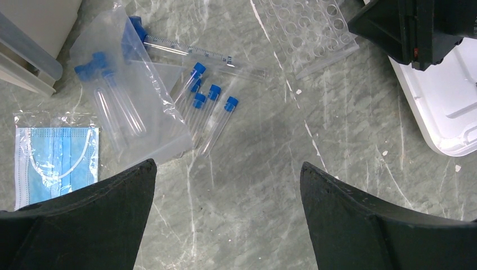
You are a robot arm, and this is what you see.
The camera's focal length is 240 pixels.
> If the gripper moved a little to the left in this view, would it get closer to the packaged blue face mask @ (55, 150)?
yes
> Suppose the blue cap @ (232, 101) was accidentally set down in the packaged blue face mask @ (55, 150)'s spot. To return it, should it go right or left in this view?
right
